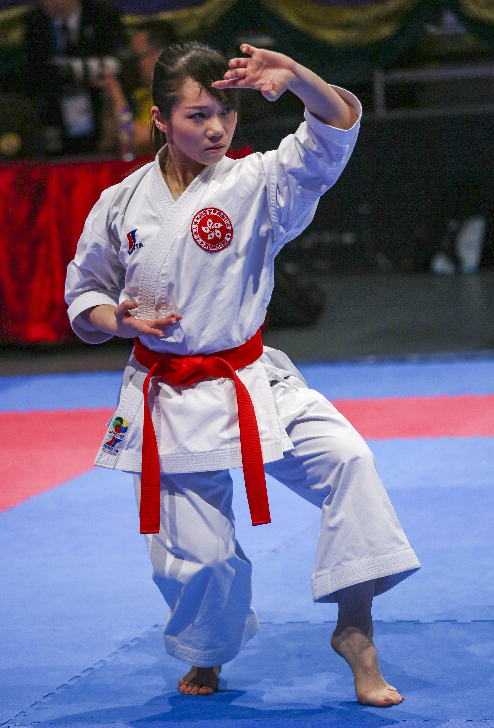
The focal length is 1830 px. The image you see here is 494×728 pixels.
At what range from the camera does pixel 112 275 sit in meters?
4.52

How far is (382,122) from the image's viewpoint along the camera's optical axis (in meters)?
20.8

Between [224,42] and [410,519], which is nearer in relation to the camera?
[410,519]

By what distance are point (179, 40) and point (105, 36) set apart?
0.60 meters

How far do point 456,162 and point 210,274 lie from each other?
17.3 meters

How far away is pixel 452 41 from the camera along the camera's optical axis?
20406 mm

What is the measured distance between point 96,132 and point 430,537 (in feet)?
30.0

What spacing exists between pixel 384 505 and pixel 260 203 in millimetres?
756

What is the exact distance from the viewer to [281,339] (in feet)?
46.8

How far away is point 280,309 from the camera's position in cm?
1509

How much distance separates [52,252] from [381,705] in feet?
31.7

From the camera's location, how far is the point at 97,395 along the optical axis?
37.3 feet

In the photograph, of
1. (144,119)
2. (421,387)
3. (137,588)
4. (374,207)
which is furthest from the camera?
(374,207)

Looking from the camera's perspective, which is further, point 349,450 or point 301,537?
point 301,537

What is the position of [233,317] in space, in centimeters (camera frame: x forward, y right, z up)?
(419, -3, 11)

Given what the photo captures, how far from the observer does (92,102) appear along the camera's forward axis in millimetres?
14836

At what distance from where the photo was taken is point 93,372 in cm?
1275

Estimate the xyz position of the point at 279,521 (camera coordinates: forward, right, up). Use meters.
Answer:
(6.86, 0.12, -0.59)

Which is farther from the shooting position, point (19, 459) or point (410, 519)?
point (19, 459)

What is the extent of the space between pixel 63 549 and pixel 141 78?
8.33 metres

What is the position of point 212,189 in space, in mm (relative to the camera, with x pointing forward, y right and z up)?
(4238, -79, 405)

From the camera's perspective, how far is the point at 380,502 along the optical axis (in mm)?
4047

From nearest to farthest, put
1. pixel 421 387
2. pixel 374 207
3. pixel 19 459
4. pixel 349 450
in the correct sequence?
pixel 349 450 < pixel 19 459 < pixel 421 387 < pixel 374 207
